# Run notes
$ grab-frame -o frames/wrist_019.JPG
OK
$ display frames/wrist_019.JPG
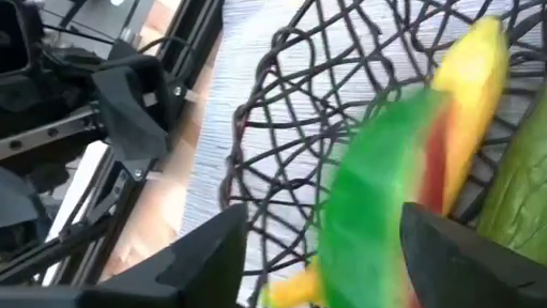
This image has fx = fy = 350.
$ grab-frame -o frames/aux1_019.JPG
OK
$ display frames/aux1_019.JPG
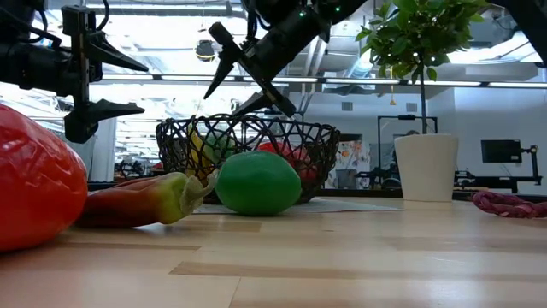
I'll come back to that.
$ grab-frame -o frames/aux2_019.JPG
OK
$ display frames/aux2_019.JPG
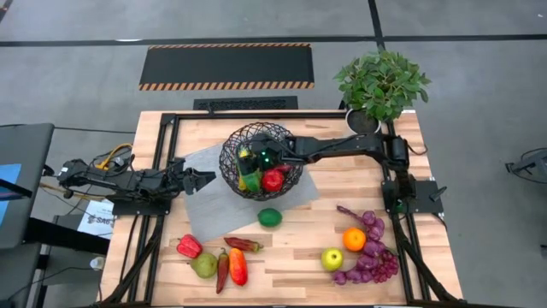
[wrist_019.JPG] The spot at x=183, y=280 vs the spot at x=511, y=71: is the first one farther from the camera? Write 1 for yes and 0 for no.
0
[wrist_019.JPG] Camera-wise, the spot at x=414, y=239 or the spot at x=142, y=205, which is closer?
spot at x=414, y=239
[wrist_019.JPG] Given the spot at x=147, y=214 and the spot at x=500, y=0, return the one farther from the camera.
spot at x=147, y=214
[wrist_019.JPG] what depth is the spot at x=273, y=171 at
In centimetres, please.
31.3
